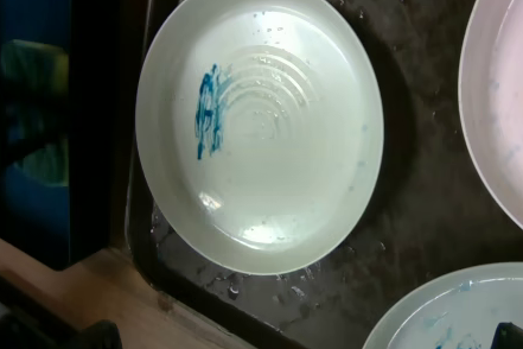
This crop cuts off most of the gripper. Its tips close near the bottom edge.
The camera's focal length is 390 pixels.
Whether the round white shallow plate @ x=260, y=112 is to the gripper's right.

no

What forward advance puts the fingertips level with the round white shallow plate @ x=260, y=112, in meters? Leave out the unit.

0.183

